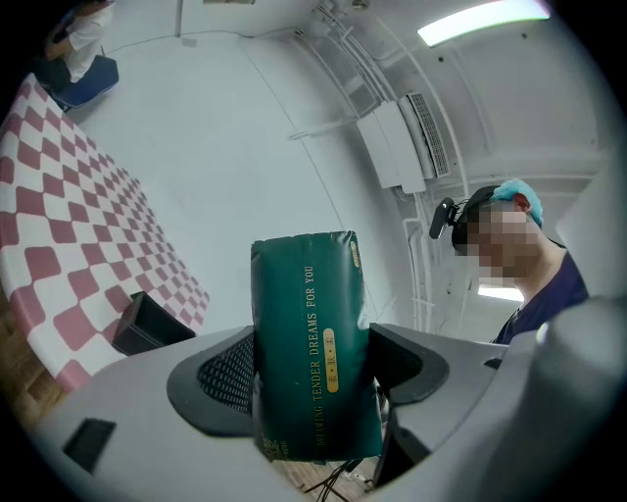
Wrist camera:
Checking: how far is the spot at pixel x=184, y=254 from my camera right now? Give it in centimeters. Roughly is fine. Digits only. 84
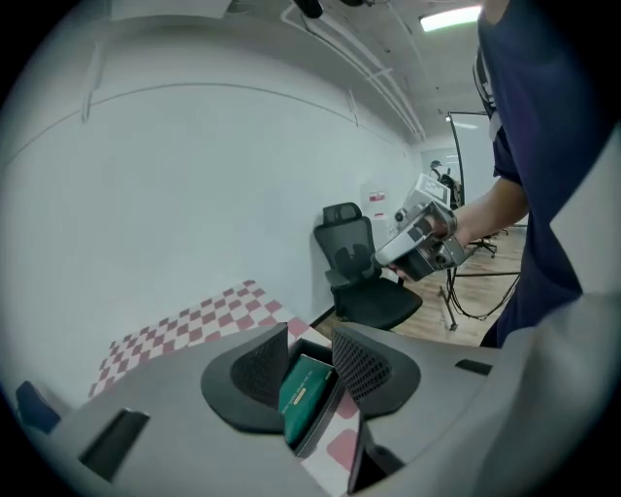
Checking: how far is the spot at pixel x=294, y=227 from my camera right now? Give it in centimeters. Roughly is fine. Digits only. 110
